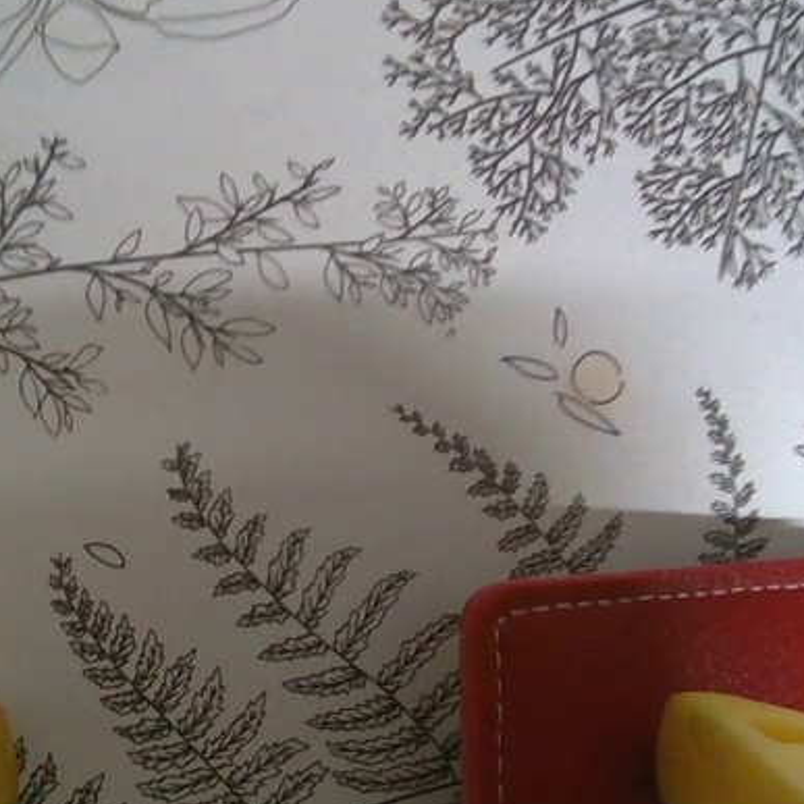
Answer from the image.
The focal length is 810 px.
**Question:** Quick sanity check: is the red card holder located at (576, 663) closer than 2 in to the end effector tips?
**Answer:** yes

